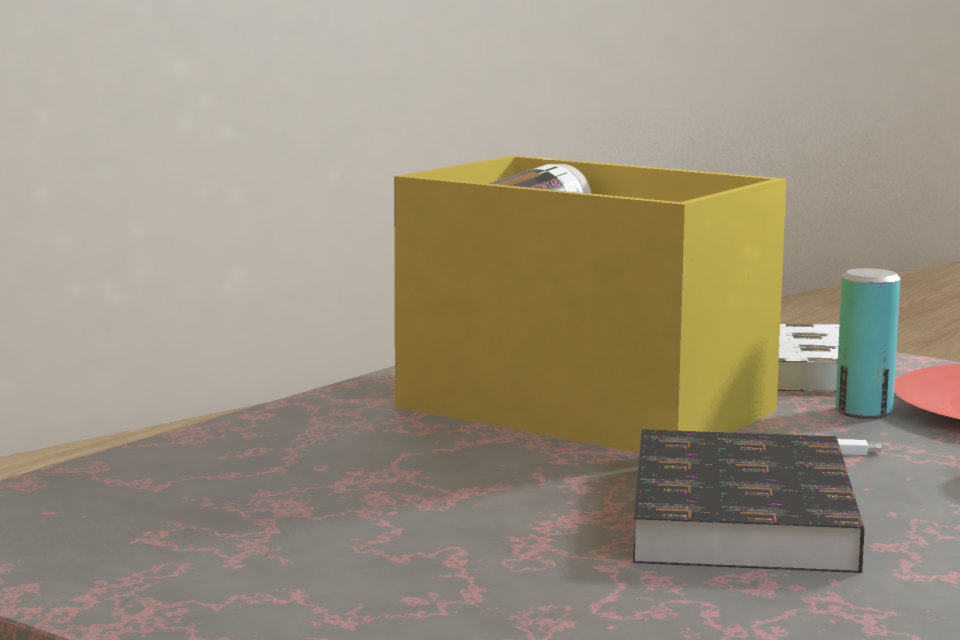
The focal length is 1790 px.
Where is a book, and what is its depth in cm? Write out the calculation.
Pixel: (746, 502)
Endpoints: (636, 495), (857, 505)
Size in the image = sqrt((857 - 636)^2 + (505 - 495)^2) = 221 px
True size ≈ 16.1 cm
Distance from the camera = focal length * true size / size in the image = 1790 * 16.1 / 221 = 130.4 cm
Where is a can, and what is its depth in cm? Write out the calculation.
Pixel: (867, 343)
Endpoints: (863, 418), (871, 268)
Size in the image = sqrt((871 - 863)^2 + (418 - 268)^2) = 150 px
True size ≈ 13.9 cm
Distance from the camera = focal length * true size / size in the image = 1790 * 13.9 / 150 = 165.9 cm
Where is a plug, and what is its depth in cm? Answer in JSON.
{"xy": [857, 447], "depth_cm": 154.4}
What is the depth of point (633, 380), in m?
1.541
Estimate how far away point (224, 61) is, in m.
3.886
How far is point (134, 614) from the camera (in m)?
1.175
